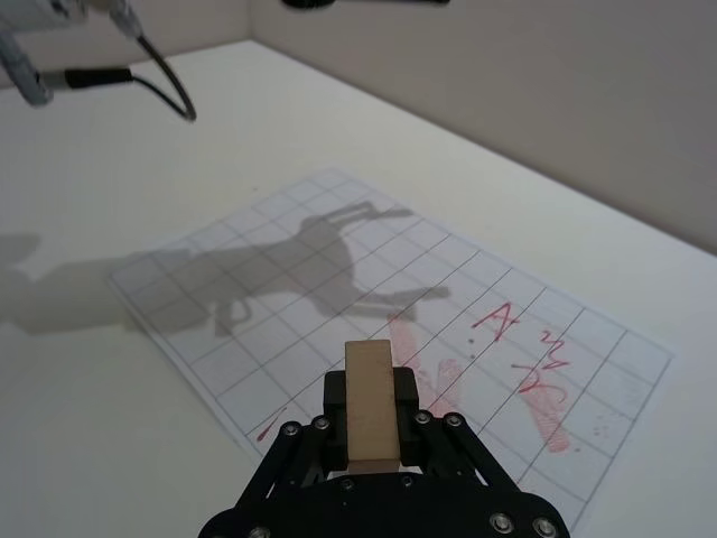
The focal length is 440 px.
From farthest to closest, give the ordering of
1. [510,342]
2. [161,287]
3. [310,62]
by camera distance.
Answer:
[310,62] → [161,287] → [510,342]

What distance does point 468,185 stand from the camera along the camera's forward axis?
36.1 cm

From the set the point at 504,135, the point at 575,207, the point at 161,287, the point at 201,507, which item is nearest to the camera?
the point at 201,507

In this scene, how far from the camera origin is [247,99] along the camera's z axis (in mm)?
472

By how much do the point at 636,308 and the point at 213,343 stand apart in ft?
0.84

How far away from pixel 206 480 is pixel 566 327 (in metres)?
0.21

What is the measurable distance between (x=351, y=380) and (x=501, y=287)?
6.16 inches

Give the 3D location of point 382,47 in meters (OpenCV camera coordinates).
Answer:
(0.023, -0.237, 0.469)

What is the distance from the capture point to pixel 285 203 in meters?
0.34

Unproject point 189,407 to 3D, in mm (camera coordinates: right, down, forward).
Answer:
(-90, 73, 229)

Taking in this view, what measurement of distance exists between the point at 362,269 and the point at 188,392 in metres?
0.13

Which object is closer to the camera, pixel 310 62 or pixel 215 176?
pixel 215 176

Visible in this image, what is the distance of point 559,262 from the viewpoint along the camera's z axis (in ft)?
0.97

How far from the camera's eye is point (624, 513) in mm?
190

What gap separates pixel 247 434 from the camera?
21.9cm

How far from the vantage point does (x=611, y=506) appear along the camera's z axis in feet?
0.63

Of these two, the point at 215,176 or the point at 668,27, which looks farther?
the point at 215,176

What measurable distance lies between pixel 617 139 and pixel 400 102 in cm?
22.5

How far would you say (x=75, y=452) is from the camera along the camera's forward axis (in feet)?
0.70

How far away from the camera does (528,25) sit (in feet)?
1.15

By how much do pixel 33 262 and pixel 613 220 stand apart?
0.42 metres

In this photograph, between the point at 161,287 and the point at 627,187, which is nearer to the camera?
the point at 161,287

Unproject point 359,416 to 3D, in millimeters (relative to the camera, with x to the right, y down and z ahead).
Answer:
(-1, 50, 148)
